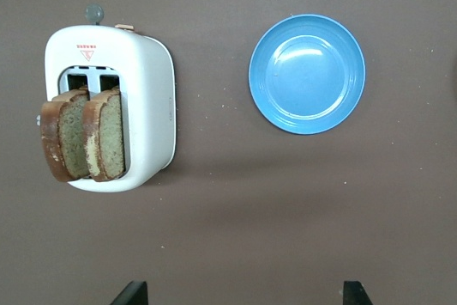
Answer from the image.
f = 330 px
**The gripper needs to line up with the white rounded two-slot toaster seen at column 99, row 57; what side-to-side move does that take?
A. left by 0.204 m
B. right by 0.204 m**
A

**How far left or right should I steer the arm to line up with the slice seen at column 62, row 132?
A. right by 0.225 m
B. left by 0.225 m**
B

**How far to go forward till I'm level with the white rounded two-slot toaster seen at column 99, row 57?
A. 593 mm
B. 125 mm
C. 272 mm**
C

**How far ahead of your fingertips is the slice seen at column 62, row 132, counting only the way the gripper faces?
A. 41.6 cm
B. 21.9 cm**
B

